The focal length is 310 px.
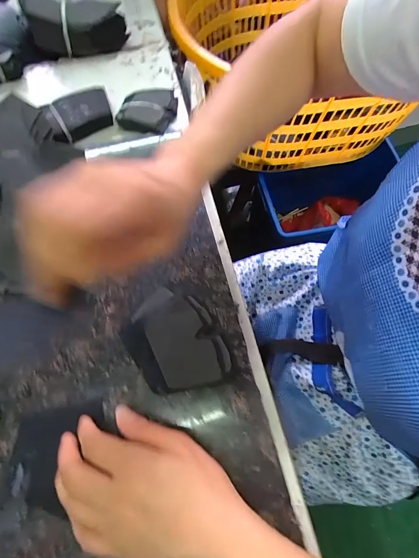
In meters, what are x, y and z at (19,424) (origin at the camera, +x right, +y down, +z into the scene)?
(-0.177, 0.136, 0.289)

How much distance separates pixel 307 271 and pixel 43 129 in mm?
383

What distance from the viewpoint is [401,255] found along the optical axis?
23.0 cm

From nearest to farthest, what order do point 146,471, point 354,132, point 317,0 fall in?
point 146,471
point 317,0
point 354,132

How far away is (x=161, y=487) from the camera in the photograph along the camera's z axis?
8.47 inches

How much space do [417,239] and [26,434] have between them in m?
0.365

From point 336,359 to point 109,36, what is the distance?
1.942ft

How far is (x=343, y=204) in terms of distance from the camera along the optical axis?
1.017 metres

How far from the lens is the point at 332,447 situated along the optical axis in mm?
360

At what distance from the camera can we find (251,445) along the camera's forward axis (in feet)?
0.931

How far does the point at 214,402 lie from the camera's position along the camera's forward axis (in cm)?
29.6

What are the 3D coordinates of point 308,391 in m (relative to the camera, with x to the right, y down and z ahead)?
(0.110, 0.126, 0.345)

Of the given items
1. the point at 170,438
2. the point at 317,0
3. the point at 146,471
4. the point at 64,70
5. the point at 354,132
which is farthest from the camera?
the point at 354,132

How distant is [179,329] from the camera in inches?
12.10

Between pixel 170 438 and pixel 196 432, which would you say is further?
pixel 196 432

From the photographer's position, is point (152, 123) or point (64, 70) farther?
point (64, 70)

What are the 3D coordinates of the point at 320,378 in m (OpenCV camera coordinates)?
(0.121, 0.109, 0.338)

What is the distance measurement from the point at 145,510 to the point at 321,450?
0.248 meters

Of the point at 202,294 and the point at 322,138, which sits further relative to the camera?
the point at 322,138

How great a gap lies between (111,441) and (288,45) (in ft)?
1.289

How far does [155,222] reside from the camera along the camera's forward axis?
21.1cm

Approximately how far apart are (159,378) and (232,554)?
14.6cm

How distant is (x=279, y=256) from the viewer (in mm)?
441
